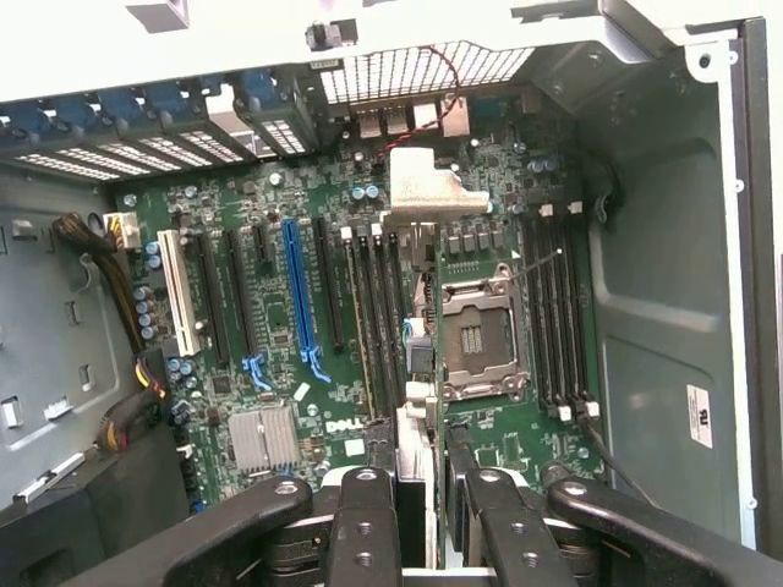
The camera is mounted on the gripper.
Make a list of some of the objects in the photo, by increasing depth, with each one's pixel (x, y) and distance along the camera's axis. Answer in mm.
green motherboard: [304, 302], 332 mm
metal CPU socket: [485, 346], 345 mm

